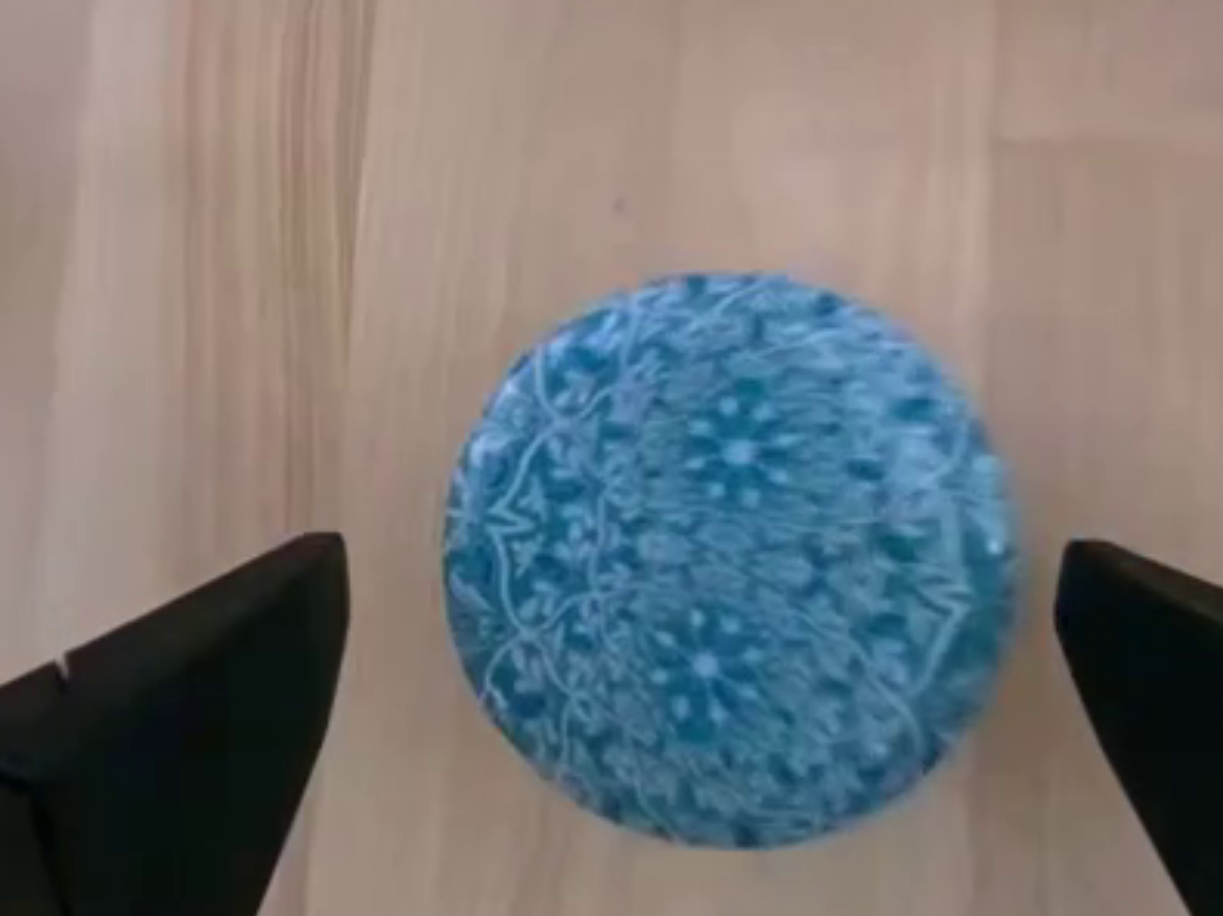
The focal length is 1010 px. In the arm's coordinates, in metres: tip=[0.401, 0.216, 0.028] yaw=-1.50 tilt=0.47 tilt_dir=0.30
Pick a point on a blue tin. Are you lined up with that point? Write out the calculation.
Blue tin: at (726, 555)
Spot straight below the gripper: (719, 585)
Offset right in the image ≈ 0.001 m
Offset up in the image ≈ 0.003 m
Image right, in the arm's axes = (cos(yaw), sin(yaw)) = (cos(-1.50), sin(-1.50)) = (0.071, -0.997)
Image up, in the arm's axes = (-sin(yaw), cos(yaw)) = (0.997, 0.071)
Move = offset right * image right + offset up * image up = 0.001 * (0.071, -0.997) + 0.003 * (0.997, 0.071) = (0.003, -0.001) m
New position = tip + move = (0.401, 0.216) + (0.003, -0.001) = (0.404, 0.215) m
Length of the move = sqrt(0.003^2 + (-0.001)^2) = 0.003 m
Lined up (within 0.02 m)? 0.003 < 0.02, so yes
